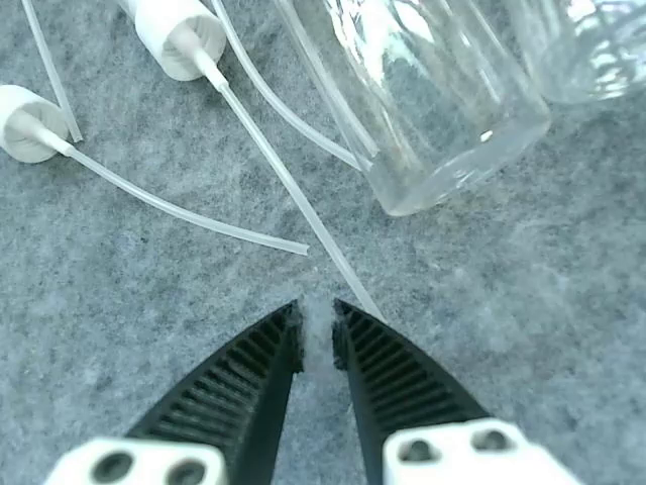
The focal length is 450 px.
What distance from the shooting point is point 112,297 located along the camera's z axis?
0.156 metres

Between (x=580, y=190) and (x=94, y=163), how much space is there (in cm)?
15.2

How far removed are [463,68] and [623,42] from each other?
0.126ft

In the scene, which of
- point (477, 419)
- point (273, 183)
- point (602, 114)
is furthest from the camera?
point (273, 183)

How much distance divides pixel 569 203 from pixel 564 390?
49 millimetres

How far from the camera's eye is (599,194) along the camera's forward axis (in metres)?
0.118

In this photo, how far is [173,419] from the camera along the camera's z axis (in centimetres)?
8.5

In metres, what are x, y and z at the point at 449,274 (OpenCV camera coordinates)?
(0.036, 0.009, 0.127)

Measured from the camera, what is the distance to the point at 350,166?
0.135 m

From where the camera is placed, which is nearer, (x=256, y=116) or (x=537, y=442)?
(x=537, y=442)

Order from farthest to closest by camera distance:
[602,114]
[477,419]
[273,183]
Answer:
[273,183]
[602,114]
[477,419]

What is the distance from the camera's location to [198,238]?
5.83 inches

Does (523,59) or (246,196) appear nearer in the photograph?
(523,59)

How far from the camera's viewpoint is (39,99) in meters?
0.152

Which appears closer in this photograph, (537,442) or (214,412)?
(214,412)

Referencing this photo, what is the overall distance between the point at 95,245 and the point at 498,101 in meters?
0.136

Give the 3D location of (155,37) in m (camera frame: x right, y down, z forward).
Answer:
(-0.047, -0.058, 0.130)

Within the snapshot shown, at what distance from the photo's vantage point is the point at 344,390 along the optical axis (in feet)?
0.442

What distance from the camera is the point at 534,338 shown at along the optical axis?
121 mm

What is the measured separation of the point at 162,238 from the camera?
15.2 cm

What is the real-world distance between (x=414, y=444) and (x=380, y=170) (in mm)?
78

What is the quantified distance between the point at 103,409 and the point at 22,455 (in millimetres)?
41

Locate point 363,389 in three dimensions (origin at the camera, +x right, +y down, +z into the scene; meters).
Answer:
(0.009, 0.030, 0.094)
